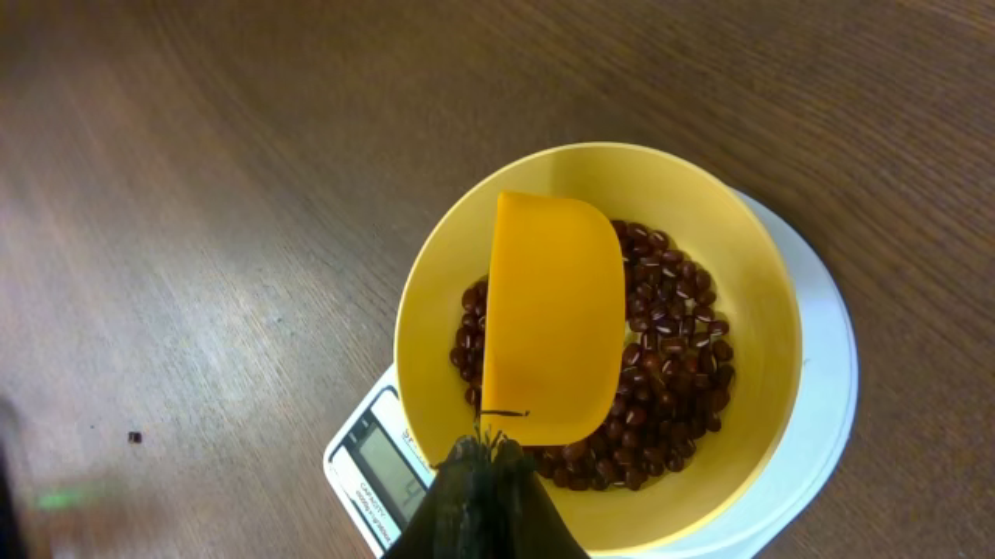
A hand reaching in from which edge of the photo is less likely to knock the bowl at 647,188, right or left?
A) left
B) right
Answer: A)
If the bowl at 647,188 were pushed directly toward the centre of the photo, which way would it move in the image, right or left?
A) left
B) right
Answer: A)
